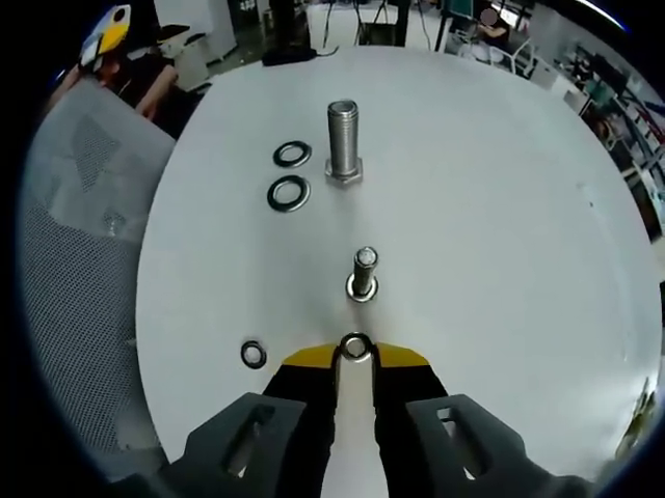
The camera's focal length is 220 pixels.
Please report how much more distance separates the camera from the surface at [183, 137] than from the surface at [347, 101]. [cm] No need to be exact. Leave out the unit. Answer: 11
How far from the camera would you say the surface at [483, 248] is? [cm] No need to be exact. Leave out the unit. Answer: 15
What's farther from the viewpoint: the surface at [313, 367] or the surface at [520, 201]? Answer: surface at [520, 201]
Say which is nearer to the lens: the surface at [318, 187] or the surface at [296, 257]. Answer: surface at [296, 257]
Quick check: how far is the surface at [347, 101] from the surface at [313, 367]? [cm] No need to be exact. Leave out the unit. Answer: 15
